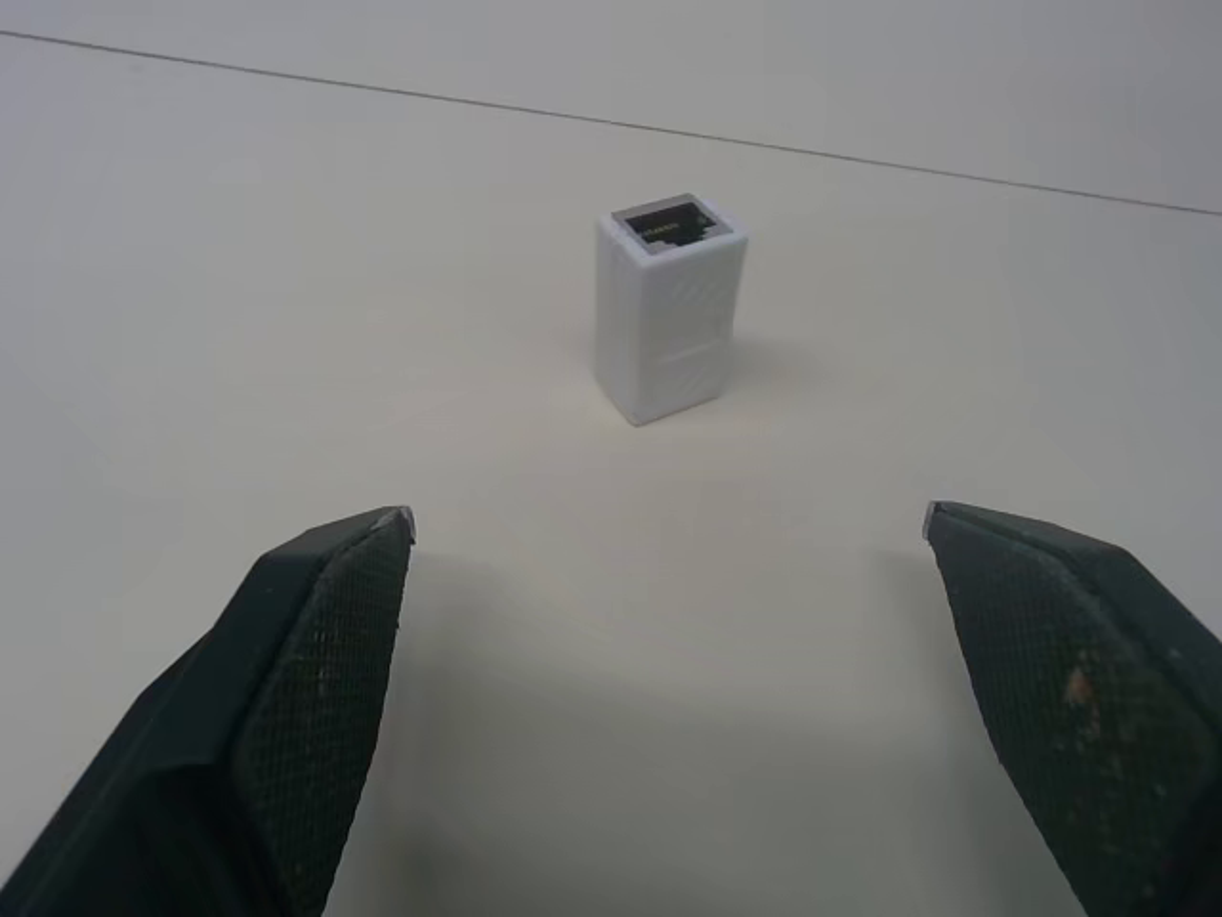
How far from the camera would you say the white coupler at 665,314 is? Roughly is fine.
Approx. 12 centimeters.

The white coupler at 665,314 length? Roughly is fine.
Approx. 4 centimeters.

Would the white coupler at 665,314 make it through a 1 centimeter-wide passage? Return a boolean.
False

